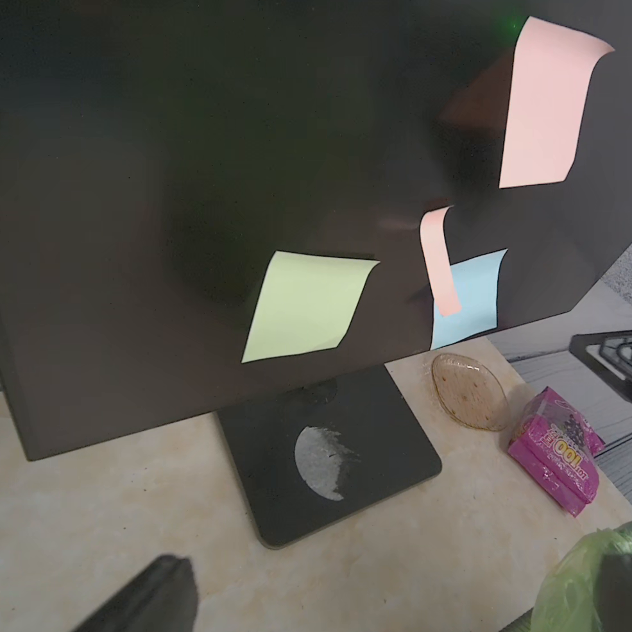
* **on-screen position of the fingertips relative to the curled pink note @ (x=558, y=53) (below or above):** below
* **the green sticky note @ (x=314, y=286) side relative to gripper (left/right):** left
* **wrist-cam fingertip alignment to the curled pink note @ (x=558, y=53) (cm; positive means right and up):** 10, 10
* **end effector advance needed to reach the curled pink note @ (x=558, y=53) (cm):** 21
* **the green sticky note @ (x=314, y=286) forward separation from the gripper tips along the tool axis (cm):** 18
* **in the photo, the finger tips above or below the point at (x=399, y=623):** above
